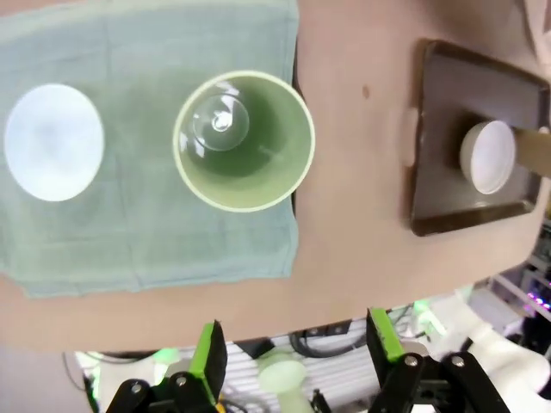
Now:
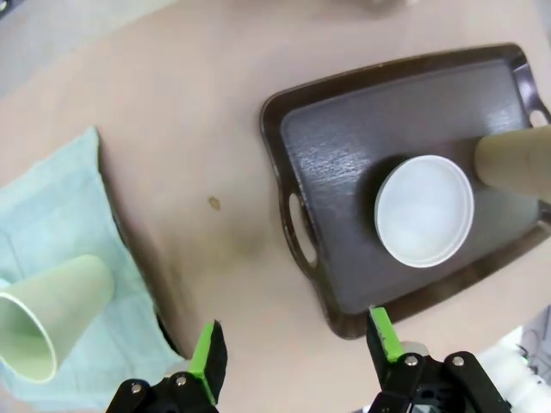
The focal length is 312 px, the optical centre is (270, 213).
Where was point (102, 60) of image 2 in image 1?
out of view
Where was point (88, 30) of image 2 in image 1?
out of view
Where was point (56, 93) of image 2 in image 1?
out of view
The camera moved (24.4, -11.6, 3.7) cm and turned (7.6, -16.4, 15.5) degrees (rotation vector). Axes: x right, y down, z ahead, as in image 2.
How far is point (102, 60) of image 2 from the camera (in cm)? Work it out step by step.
Same point in image 1: out of view, so can't triangulate
Depth ≈ 27.6 cm
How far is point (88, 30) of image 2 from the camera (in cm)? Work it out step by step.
Same point in image 1: out of view, so can't triangulate
Depth ≈ 26.5 cm
